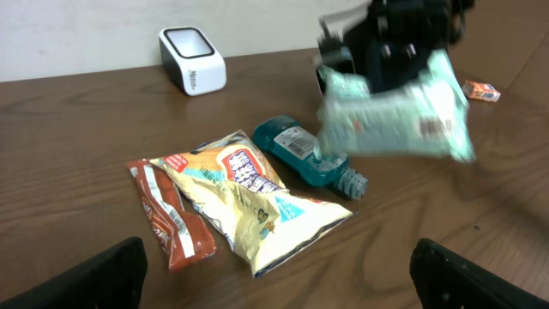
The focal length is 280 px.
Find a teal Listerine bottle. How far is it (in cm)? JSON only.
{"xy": [283, 140], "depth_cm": 38.9}
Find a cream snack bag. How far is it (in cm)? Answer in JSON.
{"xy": [271, 222], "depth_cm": 24.5}
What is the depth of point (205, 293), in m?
0.253
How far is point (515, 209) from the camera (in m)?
0.404
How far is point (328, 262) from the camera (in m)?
0.295
